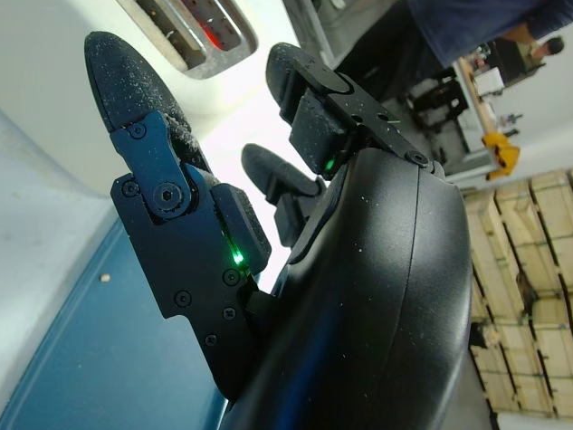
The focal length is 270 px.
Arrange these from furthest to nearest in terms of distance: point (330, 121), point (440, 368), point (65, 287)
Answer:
point (65, 287)
point (330, 121)
point (440, 368)

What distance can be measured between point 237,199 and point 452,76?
3302 mm

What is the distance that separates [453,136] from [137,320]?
133.64 inches

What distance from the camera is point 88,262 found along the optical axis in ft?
0.693

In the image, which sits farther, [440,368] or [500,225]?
[500,225]

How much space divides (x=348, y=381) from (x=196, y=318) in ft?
0.131

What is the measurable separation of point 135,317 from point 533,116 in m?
3.272

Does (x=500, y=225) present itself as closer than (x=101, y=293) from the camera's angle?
No

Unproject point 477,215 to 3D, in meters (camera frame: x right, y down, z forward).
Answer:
(1.497, -0.001, 2.181)

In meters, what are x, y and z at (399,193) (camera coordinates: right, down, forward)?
(0.028, -0.005, 0.069)

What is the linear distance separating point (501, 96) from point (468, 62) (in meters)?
0.534

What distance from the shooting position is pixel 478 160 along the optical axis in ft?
8.219

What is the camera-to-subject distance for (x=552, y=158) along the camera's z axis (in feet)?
7.353

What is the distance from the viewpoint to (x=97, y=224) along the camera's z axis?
8.70 inches

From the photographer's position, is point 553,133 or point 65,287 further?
point 553,133

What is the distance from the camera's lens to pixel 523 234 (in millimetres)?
2242

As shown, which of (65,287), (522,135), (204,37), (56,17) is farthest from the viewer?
(522,135)

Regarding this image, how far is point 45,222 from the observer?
197 millimetres

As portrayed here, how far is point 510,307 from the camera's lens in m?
2.187

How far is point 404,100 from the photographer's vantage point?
2665mm

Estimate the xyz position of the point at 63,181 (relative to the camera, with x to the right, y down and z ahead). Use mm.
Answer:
(-180, -27, 211)

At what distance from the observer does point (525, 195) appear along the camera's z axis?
216.2cm

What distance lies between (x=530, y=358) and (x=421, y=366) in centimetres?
304.7
